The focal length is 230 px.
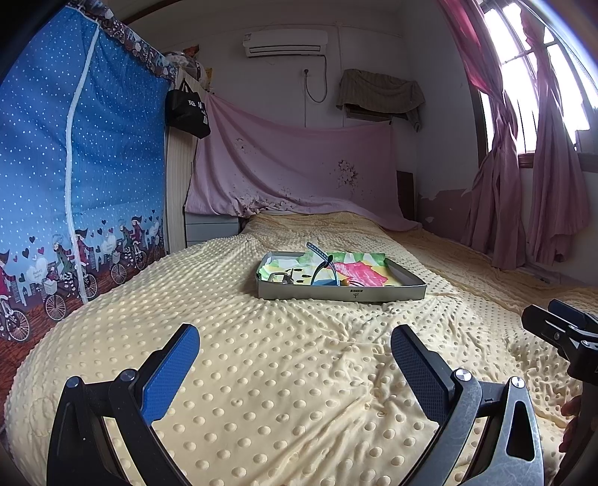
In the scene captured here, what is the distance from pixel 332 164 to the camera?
181.6cm

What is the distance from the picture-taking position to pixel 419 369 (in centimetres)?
7.3

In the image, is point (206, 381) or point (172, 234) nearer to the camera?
point (206, 381)

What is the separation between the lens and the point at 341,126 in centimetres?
179.1

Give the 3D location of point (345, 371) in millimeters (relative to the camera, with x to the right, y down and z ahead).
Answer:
(58, 130, 245)

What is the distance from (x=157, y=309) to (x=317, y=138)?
190.3cm

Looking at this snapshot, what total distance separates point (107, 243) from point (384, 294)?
3.281ft

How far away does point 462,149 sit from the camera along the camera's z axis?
3.662 ft

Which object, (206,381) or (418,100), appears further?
(418,100)

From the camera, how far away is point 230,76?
5.416 ft

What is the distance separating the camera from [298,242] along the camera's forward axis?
3.024 ft

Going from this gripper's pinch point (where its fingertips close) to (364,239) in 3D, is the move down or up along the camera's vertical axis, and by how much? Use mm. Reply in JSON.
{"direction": "up", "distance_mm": 136}

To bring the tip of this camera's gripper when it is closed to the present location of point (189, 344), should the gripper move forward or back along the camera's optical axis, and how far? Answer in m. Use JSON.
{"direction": "back", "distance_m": 0.033}

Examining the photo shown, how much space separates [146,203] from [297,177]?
3.887 feet

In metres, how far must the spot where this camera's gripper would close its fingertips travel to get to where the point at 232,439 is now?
0.135

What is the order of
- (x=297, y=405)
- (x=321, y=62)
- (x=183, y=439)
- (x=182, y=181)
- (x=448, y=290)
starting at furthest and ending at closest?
(x=321, y=62), (x=182, y=181), (x=448, y=290), (x=297, y=405), (x=183, y=439)

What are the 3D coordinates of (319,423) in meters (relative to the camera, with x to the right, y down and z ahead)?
(0.022, 0.148, 0.170)

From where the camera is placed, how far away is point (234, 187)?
1.590 metres

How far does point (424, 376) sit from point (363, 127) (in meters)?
2.174

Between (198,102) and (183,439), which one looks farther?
(198,102)

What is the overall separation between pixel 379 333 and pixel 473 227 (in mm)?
1161

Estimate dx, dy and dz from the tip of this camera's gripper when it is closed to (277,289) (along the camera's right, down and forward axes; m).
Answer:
(-0.032, 0.017, 0.282)

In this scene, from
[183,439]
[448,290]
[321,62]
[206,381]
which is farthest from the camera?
[321,62]

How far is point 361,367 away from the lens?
25.0 cm

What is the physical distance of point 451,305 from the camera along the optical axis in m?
0.396

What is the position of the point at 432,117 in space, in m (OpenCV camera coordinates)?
(1.144, -1.192, 1.392)

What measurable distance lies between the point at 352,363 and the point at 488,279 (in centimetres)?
82.8
